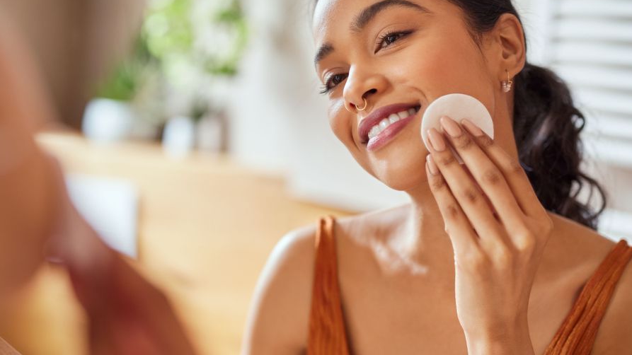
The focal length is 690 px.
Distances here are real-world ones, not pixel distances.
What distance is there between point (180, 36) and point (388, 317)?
1.27m

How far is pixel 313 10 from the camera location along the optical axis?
0.95 m

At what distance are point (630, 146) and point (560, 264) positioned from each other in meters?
0.43

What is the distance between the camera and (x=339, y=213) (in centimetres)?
162

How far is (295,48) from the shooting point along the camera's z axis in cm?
175

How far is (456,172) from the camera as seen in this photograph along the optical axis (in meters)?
0.66

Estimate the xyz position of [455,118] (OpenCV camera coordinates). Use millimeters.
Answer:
(138, -59, 687)

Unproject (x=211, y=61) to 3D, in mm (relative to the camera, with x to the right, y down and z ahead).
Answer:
(-290, -325, 1895)

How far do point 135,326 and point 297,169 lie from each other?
1425 mm

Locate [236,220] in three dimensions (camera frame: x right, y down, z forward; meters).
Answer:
(-0.22, 0.12, 1.87)

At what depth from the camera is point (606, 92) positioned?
1190mm

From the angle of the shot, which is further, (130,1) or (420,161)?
(130,1)

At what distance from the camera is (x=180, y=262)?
1.97m

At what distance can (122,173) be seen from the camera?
201 centimetres

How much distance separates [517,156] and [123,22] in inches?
68.8

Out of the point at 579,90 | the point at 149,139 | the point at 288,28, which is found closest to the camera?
the point at 579,90

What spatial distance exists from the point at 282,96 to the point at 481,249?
4.10 ft

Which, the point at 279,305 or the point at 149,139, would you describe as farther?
the point at 149,139

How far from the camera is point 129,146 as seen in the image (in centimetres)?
205

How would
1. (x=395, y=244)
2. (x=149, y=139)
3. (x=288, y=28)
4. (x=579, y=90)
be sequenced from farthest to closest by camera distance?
1. (x=149, y=139)
2. (x=288, y=28)
3. (x=579, y=90)
4. (x=395, y=244)

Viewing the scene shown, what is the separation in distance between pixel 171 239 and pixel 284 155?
42 centimetres

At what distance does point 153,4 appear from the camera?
199 centimetres

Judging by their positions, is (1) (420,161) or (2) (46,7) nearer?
(1) (420,161)
